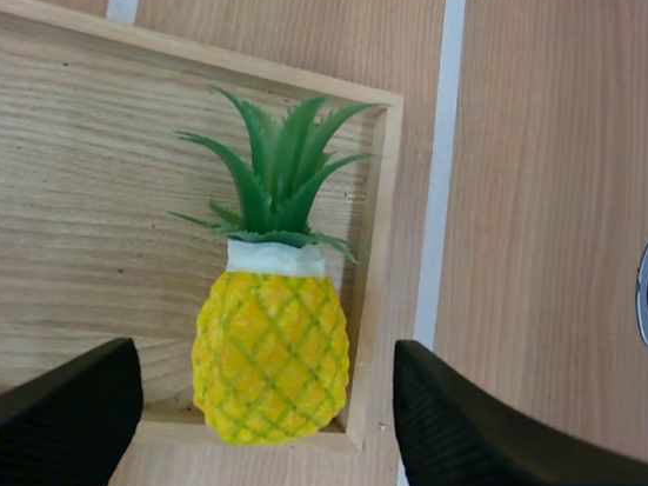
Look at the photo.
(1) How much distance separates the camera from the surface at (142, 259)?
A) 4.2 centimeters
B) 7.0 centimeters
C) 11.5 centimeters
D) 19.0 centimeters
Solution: D
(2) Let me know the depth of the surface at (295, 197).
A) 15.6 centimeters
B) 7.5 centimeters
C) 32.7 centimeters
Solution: A
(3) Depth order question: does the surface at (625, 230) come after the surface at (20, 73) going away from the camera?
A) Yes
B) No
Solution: A
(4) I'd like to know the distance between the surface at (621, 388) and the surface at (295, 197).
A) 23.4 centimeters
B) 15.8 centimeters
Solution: A
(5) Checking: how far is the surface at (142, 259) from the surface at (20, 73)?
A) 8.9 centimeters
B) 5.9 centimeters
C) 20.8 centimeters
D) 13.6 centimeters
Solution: A
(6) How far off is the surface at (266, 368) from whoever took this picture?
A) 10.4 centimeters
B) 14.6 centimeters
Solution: B
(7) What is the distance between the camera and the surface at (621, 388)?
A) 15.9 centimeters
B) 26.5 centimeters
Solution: B
